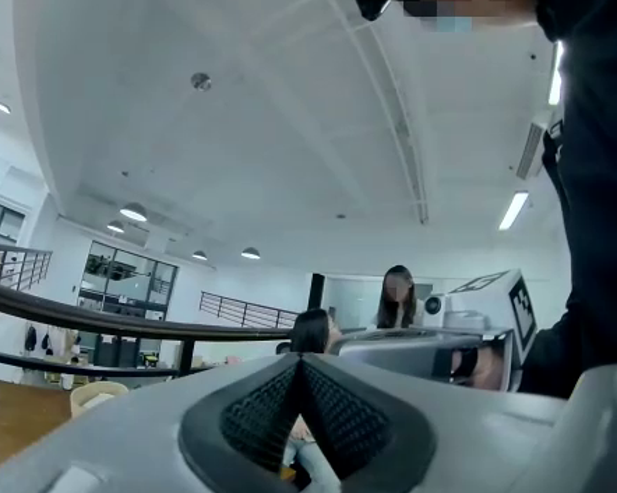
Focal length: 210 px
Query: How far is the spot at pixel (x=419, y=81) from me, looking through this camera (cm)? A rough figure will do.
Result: 180
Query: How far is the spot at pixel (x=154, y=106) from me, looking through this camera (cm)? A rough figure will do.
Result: 253
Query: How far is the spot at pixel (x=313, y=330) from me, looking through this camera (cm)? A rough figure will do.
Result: 86
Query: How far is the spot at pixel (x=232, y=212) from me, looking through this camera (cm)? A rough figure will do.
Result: 605
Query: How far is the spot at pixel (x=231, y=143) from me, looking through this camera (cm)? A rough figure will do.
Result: 340
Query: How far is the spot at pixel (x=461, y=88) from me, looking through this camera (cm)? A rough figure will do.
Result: 173
